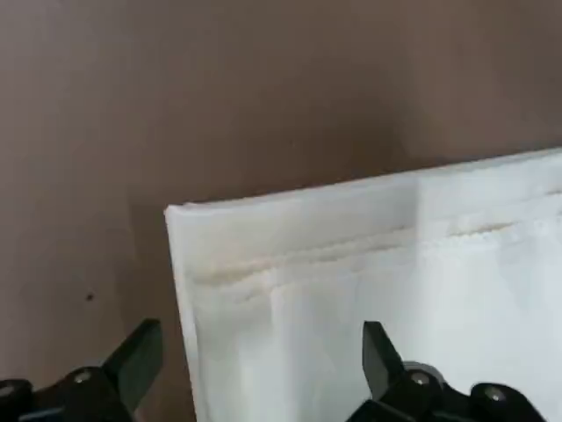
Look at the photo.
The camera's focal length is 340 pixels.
Query: How far from the tips of my gripper is the cloth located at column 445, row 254? [inches] Tell me briefly.
Result: It measures 5.2 inches.
